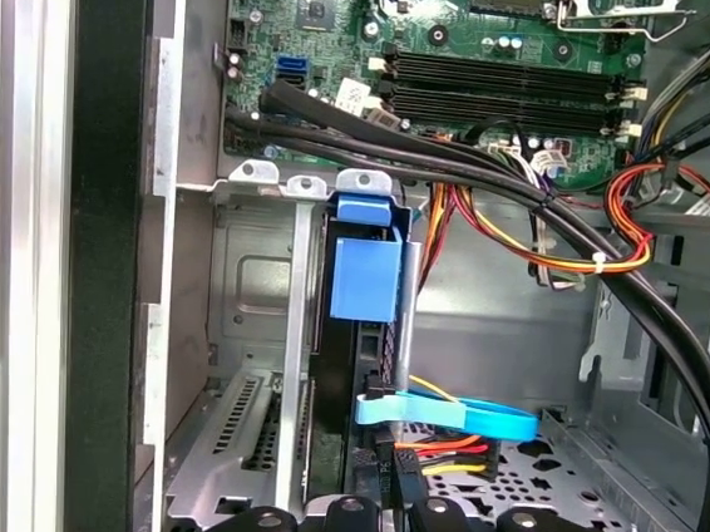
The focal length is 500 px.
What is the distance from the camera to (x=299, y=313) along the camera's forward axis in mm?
164

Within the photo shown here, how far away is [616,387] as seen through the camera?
0.894 ft

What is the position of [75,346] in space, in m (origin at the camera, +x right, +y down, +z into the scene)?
(-0.080, 0.023, 0.141)

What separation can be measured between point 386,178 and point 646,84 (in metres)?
0.24

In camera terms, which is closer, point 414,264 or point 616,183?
point 414,264

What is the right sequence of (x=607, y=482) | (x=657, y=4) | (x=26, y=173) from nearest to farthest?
(x=607, y=482) < (x=657, y=4) < (x=26, y=173)

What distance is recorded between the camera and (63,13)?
0.29 meters

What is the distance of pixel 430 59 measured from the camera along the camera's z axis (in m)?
0.28

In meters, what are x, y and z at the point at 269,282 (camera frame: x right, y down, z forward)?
(-0.054, 0.011, 0.314)

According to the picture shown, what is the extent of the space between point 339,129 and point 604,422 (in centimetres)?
24.3

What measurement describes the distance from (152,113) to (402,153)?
0.12 m

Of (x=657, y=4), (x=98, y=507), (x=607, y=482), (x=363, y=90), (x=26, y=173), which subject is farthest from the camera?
(x=26, y=173)

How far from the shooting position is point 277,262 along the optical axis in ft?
1.02

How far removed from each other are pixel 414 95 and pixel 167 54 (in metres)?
0.17

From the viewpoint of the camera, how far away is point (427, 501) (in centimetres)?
11.7

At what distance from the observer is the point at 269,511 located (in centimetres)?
10.7

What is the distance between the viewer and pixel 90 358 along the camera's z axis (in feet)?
0.47

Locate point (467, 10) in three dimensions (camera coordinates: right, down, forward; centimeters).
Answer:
(6.5, -14.8, 28.3)

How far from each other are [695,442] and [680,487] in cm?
2.6

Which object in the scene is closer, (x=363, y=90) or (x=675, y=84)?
(x=363, y=90)

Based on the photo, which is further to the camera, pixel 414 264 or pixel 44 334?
pixel 44 334

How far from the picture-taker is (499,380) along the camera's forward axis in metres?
0.33

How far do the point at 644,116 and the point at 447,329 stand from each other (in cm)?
17.9
